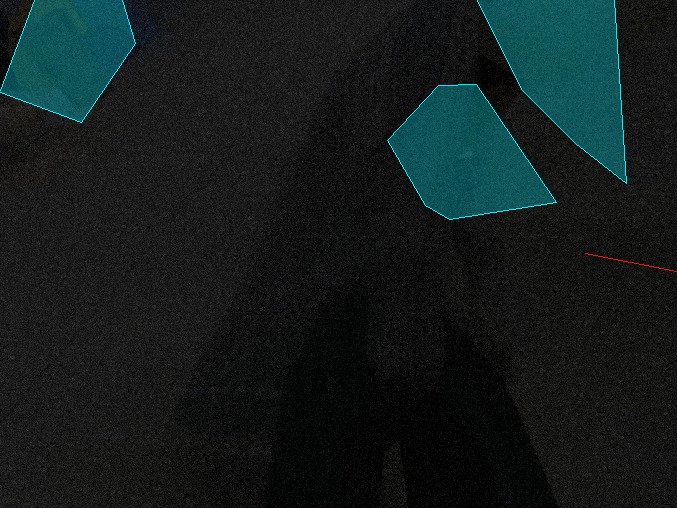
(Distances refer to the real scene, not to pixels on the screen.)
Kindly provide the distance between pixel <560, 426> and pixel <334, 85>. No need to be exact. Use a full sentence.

As the crow flies, pixel <560, 426> to pixel <334, 85> is 17 cm.

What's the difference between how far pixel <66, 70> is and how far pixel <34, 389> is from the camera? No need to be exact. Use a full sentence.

Depth-wise, pixel <66, 70> exceeds pixel <34, 389> by 26 cm.

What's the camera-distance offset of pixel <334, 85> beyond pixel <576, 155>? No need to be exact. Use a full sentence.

The depth gap between pixel <576, 155> and the farther pixel <334, 85> is 3 cm.

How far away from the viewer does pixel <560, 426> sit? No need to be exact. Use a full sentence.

Measured from the camera, pixel <560, 426> is 10 cm away.

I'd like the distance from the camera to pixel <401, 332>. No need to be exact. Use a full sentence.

The distance from the camera to pixel <401, 332> is 6 cm.

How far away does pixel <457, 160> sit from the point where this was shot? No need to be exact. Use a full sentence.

Looking through the camera, pixel <457, 160> is about 8 cm away.

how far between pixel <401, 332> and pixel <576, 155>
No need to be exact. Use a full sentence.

As the crow flies, pixel <401, 332> to pixel <576, 155> is 15 cm.

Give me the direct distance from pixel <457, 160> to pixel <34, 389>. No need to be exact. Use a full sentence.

The 3D distance between pixel <457, 160> and pixel <34, 389> comes to 20 cm.

